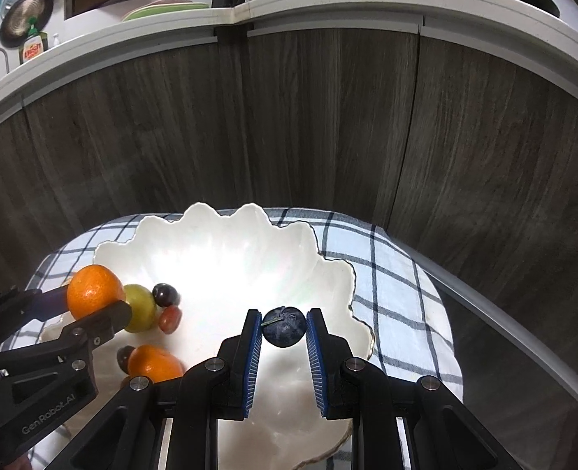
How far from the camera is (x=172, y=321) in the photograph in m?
0.216

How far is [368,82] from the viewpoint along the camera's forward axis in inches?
11.44

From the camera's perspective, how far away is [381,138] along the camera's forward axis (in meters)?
0.324

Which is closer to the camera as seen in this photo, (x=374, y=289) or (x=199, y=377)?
(x=199, y=377)

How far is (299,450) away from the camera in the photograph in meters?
0.111

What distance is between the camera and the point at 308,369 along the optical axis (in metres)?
0.182

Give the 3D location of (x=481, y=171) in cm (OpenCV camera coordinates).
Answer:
(23.0, -7.8, 23.2)

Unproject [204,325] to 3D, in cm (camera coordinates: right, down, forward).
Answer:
(-8.3, 8.8, 22.7)

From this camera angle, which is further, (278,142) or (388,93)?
(278,142)

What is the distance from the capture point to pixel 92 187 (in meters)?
0.371

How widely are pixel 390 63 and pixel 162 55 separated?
39.1cm

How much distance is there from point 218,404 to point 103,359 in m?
0.212

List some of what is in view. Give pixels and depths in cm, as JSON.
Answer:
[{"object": "fragile white bowl", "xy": [214, 227], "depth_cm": 26.6}]

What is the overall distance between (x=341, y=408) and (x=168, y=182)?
54.0cm

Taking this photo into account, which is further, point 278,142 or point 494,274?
point 278,142

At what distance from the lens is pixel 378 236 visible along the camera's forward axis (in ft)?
1.049

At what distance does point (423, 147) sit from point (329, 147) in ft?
0.542

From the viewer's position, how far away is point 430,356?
7.50 inches
